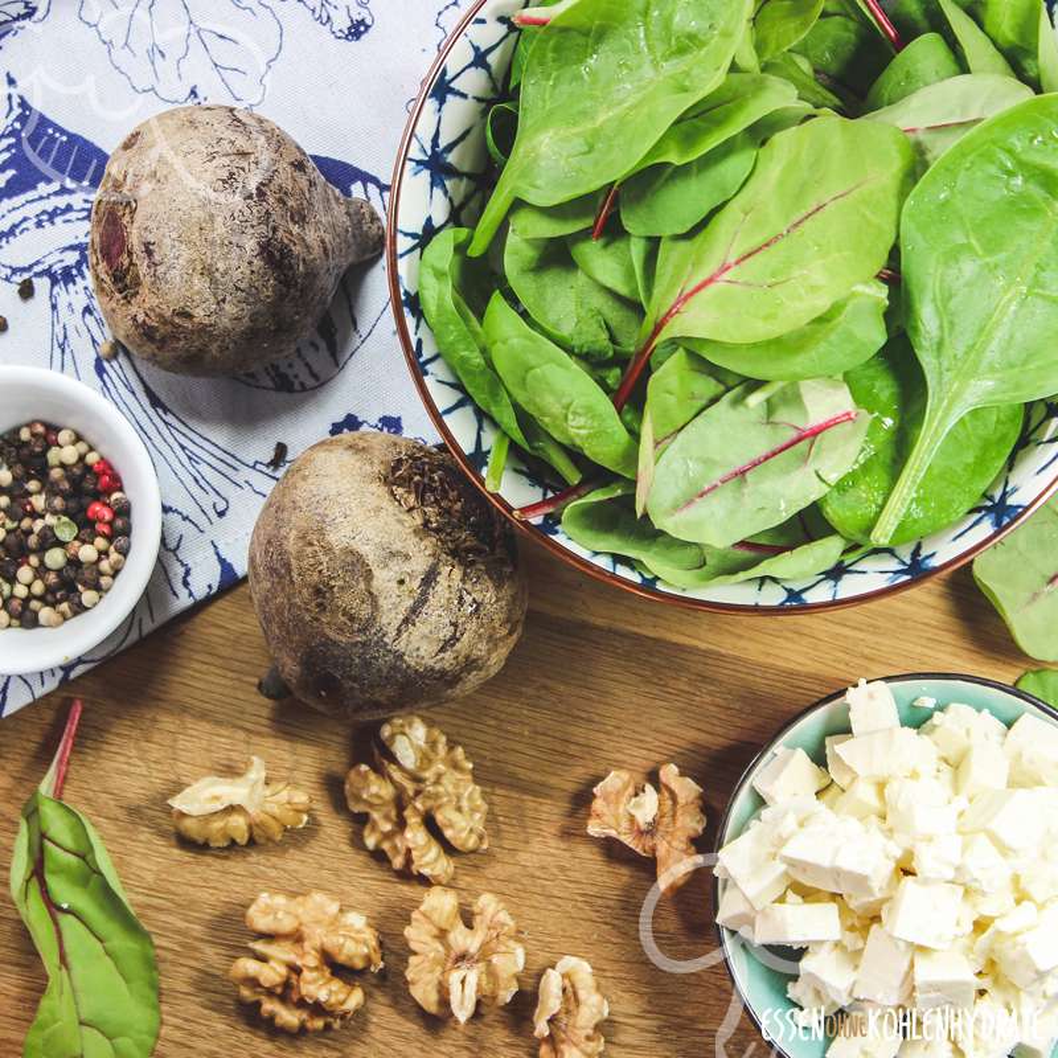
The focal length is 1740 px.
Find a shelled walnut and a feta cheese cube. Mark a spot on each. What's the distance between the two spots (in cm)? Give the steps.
Shelled walnut: at (418, 799), depth ~ 41.1 cm
Feta cheese cube: at (798, 925), depth ~ 37.9 cm
Offset in the image plane ~ 8.8 cm
Depth offset = 41.1 - 37.9 = 3.2 cm
Distance = sqrt(offset in the image plane**2 + depth offset**2) = sqrt(8.8**2 + 3.2**2) = 9.4 cm
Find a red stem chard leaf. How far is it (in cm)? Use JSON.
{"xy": [784, 238], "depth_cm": 33.2}
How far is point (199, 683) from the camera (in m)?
0.424
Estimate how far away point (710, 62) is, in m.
0.324
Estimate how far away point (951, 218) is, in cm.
32.9
